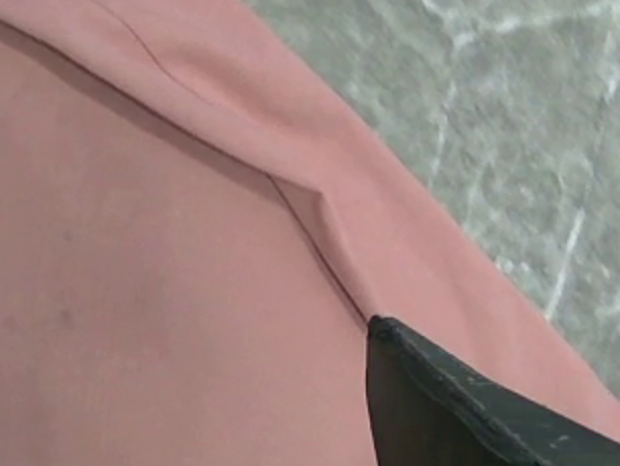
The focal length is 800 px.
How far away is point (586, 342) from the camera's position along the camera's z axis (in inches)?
20.50

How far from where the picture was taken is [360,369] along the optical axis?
1.312 feet

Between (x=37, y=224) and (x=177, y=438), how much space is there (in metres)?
0.109

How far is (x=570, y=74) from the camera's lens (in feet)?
1.736

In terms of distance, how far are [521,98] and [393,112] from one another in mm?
107

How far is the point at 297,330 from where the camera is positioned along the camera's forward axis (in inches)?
14.88

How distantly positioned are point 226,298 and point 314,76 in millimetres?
117

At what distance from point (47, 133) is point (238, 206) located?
9.4cm

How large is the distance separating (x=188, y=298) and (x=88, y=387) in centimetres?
5.8

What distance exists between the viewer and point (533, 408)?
104mm

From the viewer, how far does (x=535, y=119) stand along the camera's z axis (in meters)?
0.504

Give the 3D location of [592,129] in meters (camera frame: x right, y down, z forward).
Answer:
(0.179, -0.067, 0.540)

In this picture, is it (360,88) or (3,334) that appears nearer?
(3,334)

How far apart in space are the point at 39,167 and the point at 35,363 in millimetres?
77

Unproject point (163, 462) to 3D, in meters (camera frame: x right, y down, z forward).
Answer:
(-0.062, 0.097, 0.330)

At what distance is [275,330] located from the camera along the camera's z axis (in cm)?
37.0

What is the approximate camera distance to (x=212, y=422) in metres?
0.346

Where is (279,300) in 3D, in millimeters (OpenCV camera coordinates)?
(-15, 31, 372)

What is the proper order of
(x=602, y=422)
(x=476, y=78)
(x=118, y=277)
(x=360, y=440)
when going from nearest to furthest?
(x=118, y=277) < (x=360, y=440) < (x=476, y=78) < (x=602, y=422)

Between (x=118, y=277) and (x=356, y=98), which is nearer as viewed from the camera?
(x=118, y=277)

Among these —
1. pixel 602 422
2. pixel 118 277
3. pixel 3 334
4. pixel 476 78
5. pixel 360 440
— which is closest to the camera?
pixel 3 334

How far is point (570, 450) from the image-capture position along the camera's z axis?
90mm

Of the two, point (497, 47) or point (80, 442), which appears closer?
point (80, 442)
